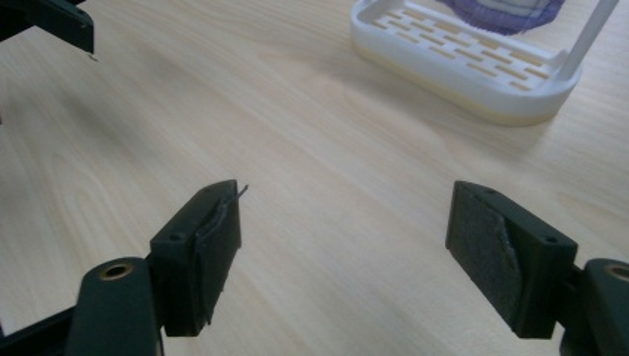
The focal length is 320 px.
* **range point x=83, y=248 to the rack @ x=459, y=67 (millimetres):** 260
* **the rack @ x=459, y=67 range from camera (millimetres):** 205
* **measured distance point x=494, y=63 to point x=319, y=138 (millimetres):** 132
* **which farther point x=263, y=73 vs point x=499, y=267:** point x=263, y=73
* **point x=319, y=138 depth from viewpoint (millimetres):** 220
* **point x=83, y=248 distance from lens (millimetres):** 196
